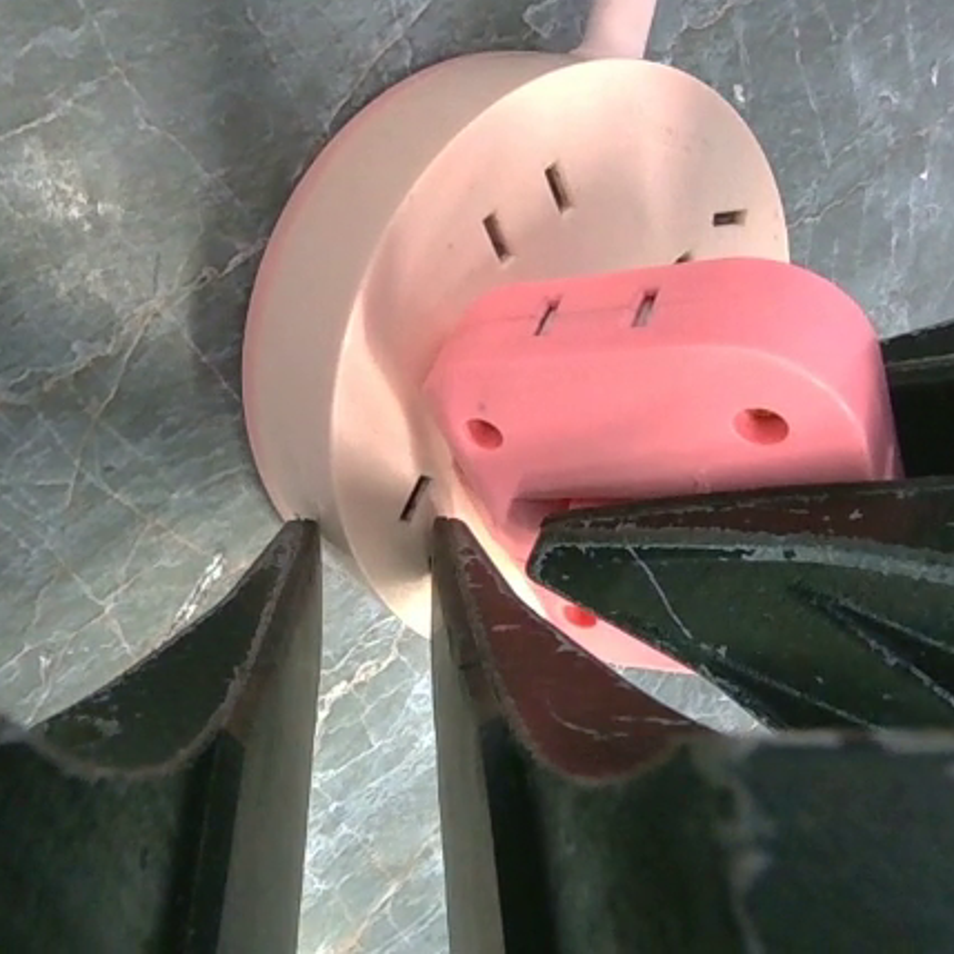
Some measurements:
right or left: to end up in the horizontal centre of the frame, which way does the pink plug at [663, 381] move?
Answer: Left
So if the pink plug at [663, 381] were to go to where the pink adapter at [541, 174] is, what's that move in the camera's left/right, up/down and forward/back? Use centimeters.
Answer: 0.9 centimeters left, 3.1 centimeters up and 3.1 centimeters forward
Is the measured width of the pink plug at [663, 381] above 1 centimeter? Yes or no?
Answer: Yes
